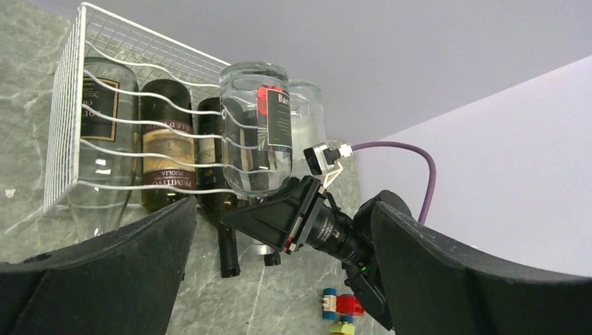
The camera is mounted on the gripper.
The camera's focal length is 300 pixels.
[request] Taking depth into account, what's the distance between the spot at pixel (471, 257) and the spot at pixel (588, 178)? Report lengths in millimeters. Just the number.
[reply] 763
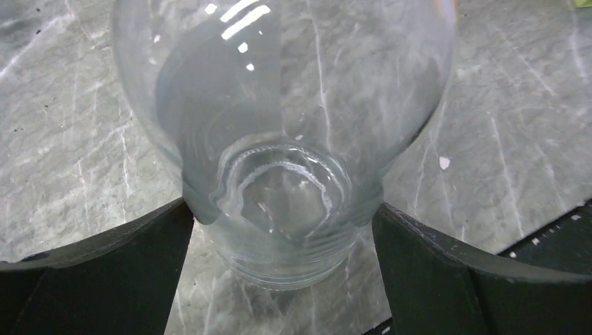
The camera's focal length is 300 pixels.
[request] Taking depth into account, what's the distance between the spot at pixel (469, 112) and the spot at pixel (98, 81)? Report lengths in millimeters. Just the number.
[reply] 289
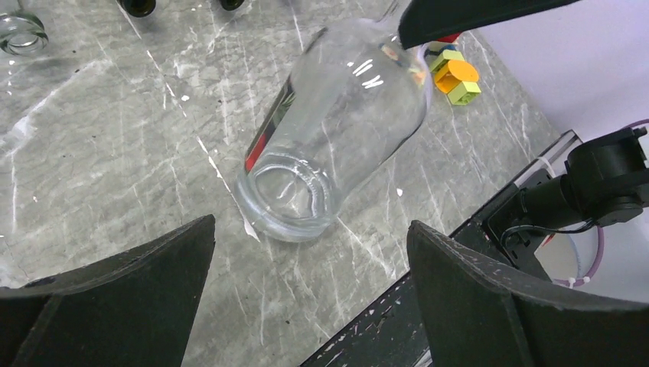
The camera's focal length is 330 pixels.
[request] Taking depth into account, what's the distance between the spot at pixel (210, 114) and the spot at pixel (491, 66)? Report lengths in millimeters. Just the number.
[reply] 531
